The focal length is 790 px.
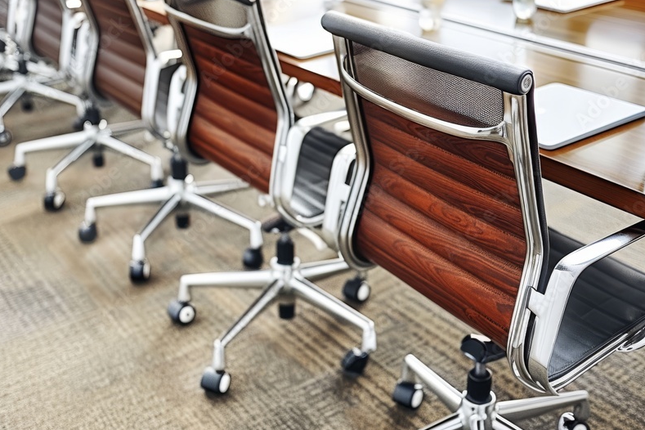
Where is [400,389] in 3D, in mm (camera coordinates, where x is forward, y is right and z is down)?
(2054, 201, 453)

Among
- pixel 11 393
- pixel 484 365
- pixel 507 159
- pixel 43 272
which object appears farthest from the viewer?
pixel 43 272

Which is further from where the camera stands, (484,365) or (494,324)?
(484,365)

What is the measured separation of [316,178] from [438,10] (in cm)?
78

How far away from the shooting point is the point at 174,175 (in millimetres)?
2748

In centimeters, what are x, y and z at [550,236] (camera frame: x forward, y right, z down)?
(171, 49, 5)

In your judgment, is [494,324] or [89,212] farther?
[89,212]

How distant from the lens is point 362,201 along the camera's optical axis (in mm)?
1654

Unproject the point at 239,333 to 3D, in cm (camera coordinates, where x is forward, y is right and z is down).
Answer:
(226, -24, 34)

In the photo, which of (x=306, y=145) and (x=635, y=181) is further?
(x=306, y=145)

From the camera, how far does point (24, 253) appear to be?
9.09 ft

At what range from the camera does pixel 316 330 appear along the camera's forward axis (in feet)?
7.79

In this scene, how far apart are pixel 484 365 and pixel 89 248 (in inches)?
62.7

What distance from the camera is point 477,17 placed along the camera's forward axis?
2.52 metres

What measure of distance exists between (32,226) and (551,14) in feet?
6.57

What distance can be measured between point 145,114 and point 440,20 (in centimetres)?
97

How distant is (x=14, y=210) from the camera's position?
3.06 m

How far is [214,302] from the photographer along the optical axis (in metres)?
2.50

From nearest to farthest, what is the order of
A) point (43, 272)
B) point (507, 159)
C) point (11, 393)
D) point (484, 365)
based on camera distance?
point (507, 159) < point (484, 365) < point (11, 393) < point (43, 272)

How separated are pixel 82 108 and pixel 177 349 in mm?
1663

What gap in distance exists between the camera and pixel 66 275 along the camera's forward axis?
2643 mm

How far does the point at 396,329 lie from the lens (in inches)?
93.4

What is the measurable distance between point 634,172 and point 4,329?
1.84 m
